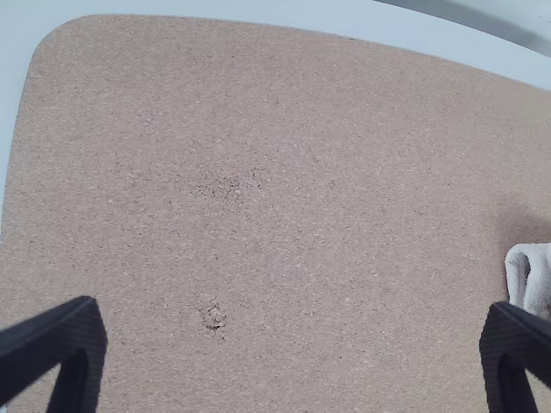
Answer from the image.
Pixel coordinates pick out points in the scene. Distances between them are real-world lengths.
> The point at x=383, y=250 to the point at x=52, y=379, how far? Reply in plain English.
I'd say 0.203 meters.
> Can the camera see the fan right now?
No.
> Please verify whether the lens is less than 0.2 meters from the towel.
No.
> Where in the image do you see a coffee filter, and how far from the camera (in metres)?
This image doesn't seem to have a coffee filter in it.
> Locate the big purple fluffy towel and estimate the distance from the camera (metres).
I don't see any big purple fluffy towel in this image.
> Would you say the point at x=53, y=68 lies more than 0.4 meters from where the camera is?
No.
